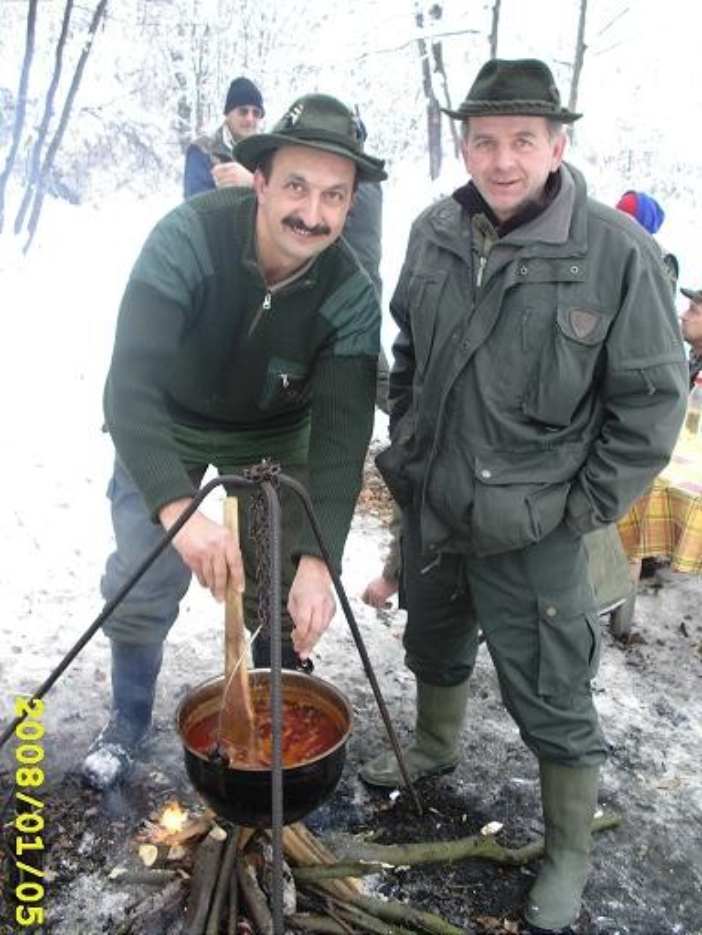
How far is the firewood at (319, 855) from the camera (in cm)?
268.9
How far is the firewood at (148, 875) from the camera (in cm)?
259.4
